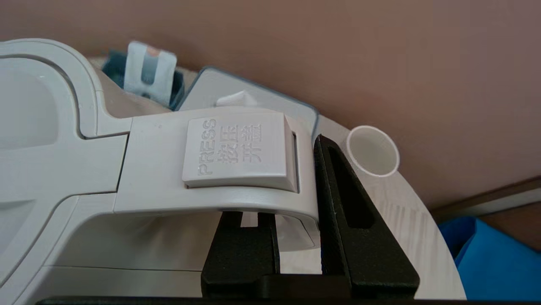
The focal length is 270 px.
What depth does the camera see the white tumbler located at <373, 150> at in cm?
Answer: 37.6cm
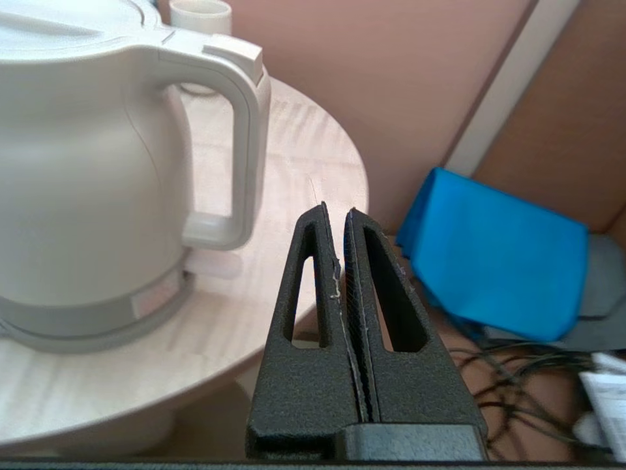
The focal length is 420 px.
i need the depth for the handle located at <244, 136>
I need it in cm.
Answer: 20.3cm
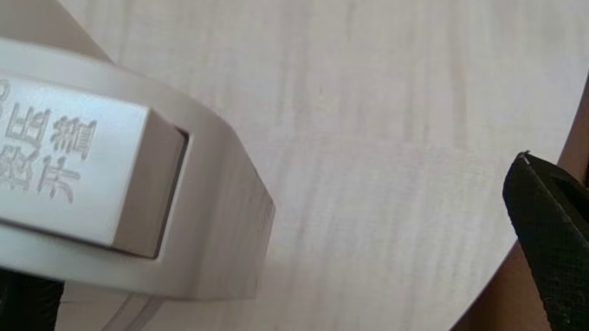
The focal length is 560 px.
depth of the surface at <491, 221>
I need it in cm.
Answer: 23.2cm
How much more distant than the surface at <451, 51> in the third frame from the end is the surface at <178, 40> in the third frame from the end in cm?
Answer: 6.9cm
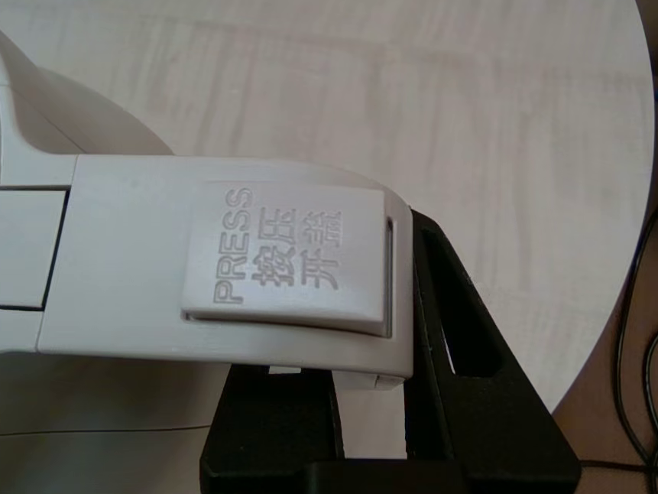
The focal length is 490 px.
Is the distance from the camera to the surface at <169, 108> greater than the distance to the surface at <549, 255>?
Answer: yes
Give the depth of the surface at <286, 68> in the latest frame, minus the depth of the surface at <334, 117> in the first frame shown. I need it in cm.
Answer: -23.3cm
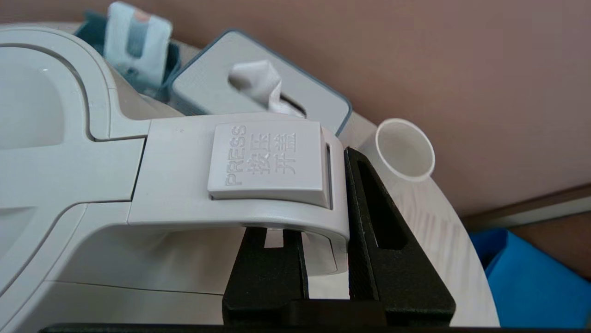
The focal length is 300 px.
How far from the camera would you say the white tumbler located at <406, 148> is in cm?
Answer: 34.9cm
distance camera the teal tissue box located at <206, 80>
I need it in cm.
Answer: 30.0cm
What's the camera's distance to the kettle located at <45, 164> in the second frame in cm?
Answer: 18.1cm
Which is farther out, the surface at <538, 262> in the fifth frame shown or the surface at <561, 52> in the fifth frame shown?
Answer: the surface at <538, 262> in the fifth frame shown
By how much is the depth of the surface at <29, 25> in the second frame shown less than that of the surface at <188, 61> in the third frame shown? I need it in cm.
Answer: 8.3cm
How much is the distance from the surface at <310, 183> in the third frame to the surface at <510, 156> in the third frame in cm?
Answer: 8.4cm
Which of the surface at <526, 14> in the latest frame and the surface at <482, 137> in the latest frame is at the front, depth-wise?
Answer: the surface at <526, 14> in the latest frame
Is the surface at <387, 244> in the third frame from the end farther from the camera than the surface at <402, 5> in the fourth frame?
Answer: no
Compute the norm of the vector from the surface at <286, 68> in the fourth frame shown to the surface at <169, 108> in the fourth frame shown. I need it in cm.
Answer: 7.3cm
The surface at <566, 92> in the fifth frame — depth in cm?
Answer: 37.8cm
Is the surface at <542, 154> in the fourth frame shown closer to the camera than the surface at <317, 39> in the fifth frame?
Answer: yes
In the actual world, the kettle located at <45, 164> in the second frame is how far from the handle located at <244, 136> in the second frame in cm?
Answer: 8.8cm
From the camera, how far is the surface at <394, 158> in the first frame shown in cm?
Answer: 35.5cm
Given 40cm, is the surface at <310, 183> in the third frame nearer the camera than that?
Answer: yes
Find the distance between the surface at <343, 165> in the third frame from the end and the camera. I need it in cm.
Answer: 24.4cm
